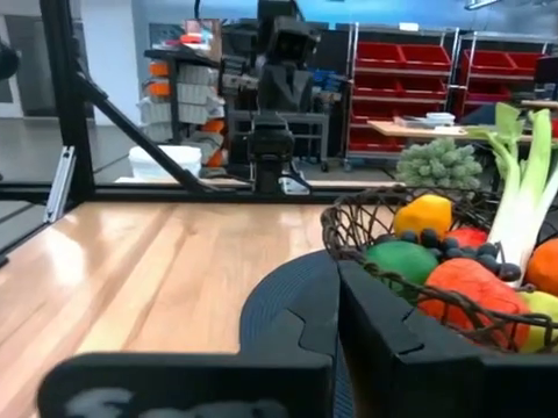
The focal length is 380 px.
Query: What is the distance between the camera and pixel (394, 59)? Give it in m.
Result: Approximately 4.248 meters.
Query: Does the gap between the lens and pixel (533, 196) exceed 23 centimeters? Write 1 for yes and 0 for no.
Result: 1
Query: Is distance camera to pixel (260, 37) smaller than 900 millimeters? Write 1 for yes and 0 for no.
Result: 1
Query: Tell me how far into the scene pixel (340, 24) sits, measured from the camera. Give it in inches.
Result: The depth is 171.6 inches.
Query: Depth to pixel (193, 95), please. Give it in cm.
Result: Looks like 264.6 centimeters.
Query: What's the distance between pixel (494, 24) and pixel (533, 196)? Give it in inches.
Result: Approximately 204.0 inches.
